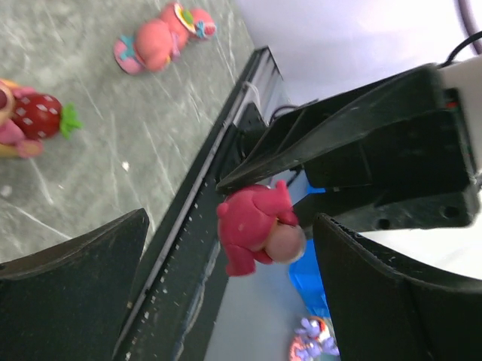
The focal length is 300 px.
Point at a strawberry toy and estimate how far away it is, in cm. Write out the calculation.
Location: (41, 116)
Opposite edges: (46, 95), (46, 138)
Size in the image = 138 - 95 = 43 px
True size ≈ 2.8 cm
Depth = focal length × true size / size in the image = 300 × 2.8 / 43 = 19.5 cm
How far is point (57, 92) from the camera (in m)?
0.25
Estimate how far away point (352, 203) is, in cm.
17.5
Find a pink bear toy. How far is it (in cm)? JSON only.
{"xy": [160, 40], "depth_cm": 29.0}
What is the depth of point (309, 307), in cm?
66.6
